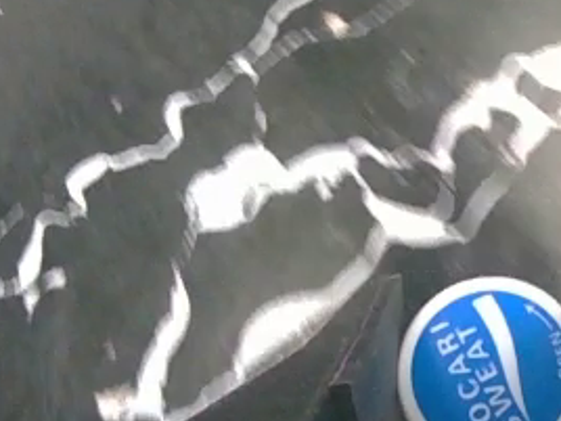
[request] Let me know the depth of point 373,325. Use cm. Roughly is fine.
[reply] 12
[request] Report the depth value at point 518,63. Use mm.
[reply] 173
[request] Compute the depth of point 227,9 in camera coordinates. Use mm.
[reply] 185
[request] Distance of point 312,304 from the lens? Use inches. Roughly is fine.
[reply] 7
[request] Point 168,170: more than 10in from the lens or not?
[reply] No.
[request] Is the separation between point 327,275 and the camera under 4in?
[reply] No.
